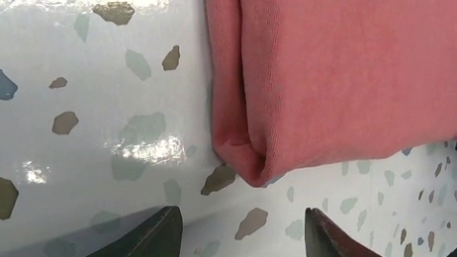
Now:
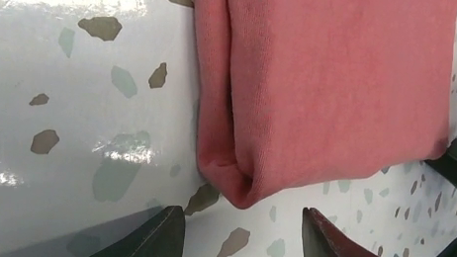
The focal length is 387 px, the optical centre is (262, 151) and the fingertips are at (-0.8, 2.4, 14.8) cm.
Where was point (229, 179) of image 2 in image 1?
[244, 158]
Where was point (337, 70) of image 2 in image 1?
[351, 49]
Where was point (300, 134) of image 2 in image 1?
[313, 113]
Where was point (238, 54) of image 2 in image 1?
[249, 35]
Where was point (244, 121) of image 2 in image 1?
[256, 100]
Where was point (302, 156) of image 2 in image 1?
[315, 135]
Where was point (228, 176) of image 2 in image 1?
[243, 155]
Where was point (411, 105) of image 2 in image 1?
[431, 84]
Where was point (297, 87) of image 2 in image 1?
[309, 66]
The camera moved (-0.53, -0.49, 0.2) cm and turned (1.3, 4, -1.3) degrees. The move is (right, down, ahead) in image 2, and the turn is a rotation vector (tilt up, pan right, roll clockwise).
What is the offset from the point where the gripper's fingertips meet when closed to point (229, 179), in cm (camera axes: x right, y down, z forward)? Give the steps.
Match in image 1: (244, 158)
Lens distortion: small
With the camera's turn undone = (244, 158) rotated by (-1.3, -4, 1.3) degrees = (217, 166)
Disparity in y = 166 - 179 = -13 px
Pixels from centre = 166 - 151 = 15 px
Depth = (focal length * move down - pixels from centre * move ahead) / disparity = (387 * (-0.49) - 15 * 0.2) / (-13) = (-189.63 - 3) / (-13) = -192.63 / (-13) = 14.8 cm
Right of the camera = (x - centre x) * depth / focal length = (229 - 262) * 14.8 / 387 = -1.3 cm
Down from the camera = (y - centre y) * depth / focal length = (179 - 151) * 14.8 / 387 = 1.1 cm
Offset = (right, down, depth) - fingertips = (-1.3, 1.1, 14.8) - (-0.8, 2.4, 14.8) = (-0.5, -1.3, 0.0) cm
Would closing now pinch that exact spot? maybe
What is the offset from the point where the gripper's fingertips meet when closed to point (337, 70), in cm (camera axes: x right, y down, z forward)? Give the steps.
Match in image 1: (351, 49)
Lens distortion: small
With the camera's turn undone = (351, 49) rotated by (-1.3, -4, 1.3) degrees = (325, 61)
Disparity in x = 325 - 337 = -12 px
Pixels from centre = 325 - 262 = 63 px
Depth = (focal length * move right - pixels from centre * move ahead) / disparity = (387 * (-0.53) - 63 * 0.2) / (-12) = (-205.11 - 12.6) / (-12) = -217.71 / (-12) = 18.1 cm
Right of the camera = (x - centre x) * depth / focal length = (337 - 262) * 18.1 / 387 = 3.5 cm
Down from the camera = (y - centre y) * depth / focal length = (70 - 151) * 18.1 / 387 = -3.8 cm
Offset = (right, down, depth) - fingertips = (3.5, -3.8, 18.1) - (-0.8, 2.4, 14.8) = (4.3, -6.2, 3.3) cm
Would closing now pinch that exact spot? no
